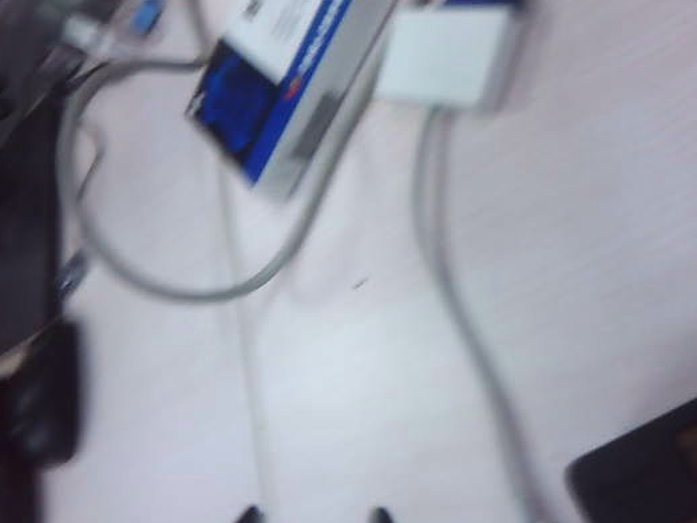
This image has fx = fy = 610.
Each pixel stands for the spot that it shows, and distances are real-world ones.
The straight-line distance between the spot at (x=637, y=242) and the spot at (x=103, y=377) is 15.1 inches.
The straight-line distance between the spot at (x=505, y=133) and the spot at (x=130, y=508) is 13.3 inches.
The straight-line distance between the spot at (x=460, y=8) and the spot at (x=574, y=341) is 5.6 inches.
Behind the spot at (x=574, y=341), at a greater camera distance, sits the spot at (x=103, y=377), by 9.4 inches.
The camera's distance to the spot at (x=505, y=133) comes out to 9.7 inches.
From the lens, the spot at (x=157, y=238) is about 16.8 inches away.
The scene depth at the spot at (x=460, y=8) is 9.9 inches.
